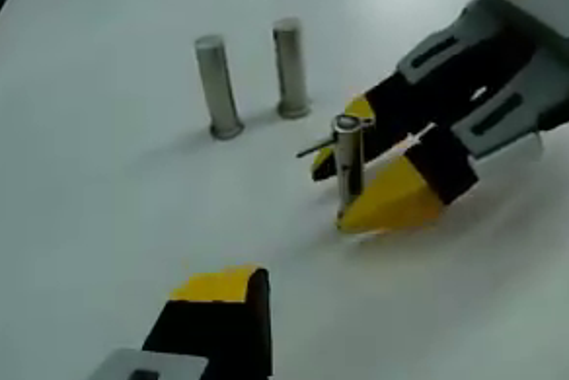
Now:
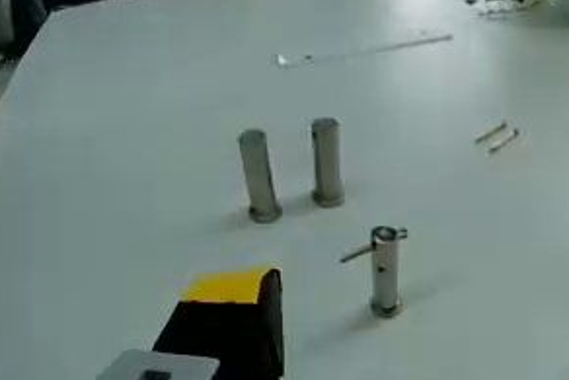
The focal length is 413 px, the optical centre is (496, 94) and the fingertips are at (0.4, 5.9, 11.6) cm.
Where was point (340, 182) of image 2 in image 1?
[305, 91]
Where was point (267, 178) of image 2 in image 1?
[228, 94]
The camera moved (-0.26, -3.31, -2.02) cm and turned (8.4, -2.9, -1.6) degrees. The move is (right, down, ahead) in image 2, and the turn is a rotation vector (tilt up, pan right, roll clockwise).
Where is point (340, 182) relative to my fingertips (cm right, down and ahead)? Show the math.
In image 1: (305, 91)
Lens distortion: too large to triangulate
Depth ≈ 28.3 cm
Right of the camera ≈ -11.5 cm
Down from the camera ≈ 6.5 cm
From the fingertips = (right, down, depth) - fingertips = (-11.5, 6.5, 28.3) - (0.4, 5.9, 11.6) = (-11.9, 0.6, 16.7) cm
Between the fingers? no
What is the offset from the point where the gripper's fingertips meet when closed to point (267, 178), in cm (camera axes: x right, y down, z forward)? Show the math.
In image 1: (228, 94)
Lens distortion: too large to triangulate
Depth ≈ 24.2 cm
Right of the camera ≈ -15.4 cm
Down from the camera ≈ 5.6 cm
From the fingertips = (right, down, depth) - fingertips = (-15.4, 5.6, 24.2) - (0.4, 5.9, 11.6) = (-15.8, -0.3, 12.6) cm
Between the fingers? no
